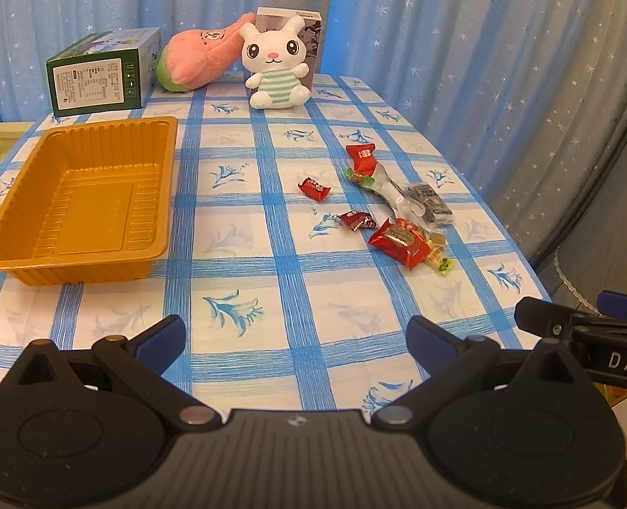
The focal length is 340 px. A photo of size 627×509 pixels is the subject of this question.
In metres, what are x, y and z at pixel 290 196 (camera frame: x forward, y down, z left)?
(0.452, -0.079, 0.031)

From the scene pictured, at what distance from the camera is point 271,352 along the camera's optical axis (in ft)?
0.979

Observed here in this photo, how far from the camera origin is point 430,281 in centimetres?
38.8

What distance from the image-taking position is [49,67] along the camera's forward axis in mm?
427

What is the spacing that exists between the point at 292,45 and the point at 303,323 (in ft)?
1.671

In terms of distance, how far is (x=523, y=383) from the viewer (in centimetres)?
6.5

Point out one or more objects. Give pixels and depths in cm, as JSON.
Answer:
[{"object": "tablecloth", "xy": [287, 276], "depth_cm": 36.2}, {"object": "orange tray", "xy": [79, 204], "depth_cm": 37.2}]

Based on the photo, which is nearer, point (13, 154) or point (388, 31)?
point (13, 154)

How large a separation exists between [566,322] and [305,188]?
36.8cm

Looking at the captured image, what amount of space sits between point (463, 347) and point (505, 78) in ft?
3.599

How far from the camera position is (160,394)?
0.065 meters

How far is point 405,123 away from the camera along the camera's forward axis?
683 millimetres

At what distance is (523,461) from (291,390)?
25.5cm

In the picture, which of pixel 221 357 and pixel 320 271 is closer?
pixel 221 357

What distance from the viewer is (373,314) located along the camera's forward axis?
34.7 centimetres

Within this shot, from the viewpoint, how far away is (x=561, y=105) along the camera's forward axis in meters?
0.874

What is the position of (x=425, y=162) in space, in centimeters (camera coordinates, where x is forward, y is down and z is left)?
(58.3, -16.7, -20.8)

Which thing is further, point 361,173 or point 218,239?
point 361,173
